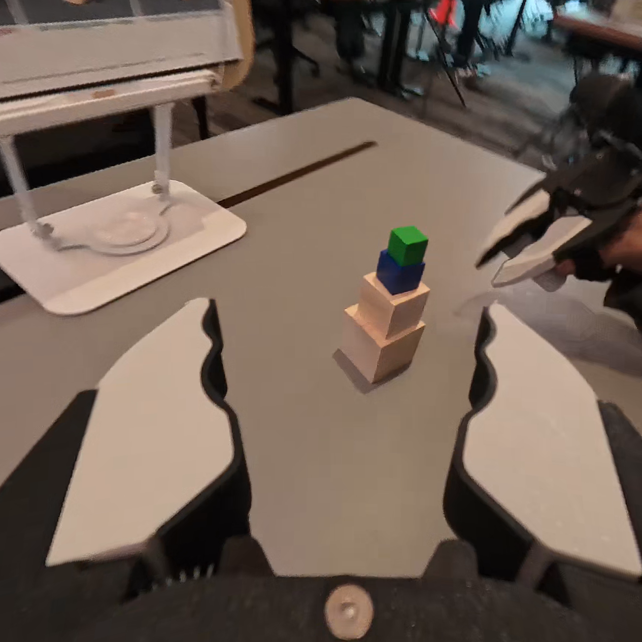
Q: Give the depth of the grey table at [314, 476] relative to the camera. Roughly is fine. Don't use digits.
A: Thirty centimetres.
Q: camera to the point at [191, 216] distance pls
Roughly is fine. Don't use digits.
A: Fifty-one centimetres.
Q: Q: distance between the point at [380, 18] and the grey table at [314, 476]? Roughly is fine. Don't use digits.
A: Five hundred fifty-nine centimetres.
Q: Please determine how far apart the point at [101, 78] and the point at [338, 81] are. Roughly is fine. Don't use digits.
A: Three hundred thirty-eight centimetres.
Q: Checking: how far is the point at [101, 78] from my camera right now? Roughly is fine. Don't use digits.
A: Thirty-five centimetres.
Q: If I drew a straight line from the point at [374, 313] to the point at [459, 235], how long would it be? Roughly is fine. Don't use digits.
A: Twenty-eight centimetres.
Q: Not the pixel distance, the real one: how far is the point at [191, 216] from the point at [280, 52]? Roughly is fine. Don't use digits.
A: Two hundred forty-one centimetres.
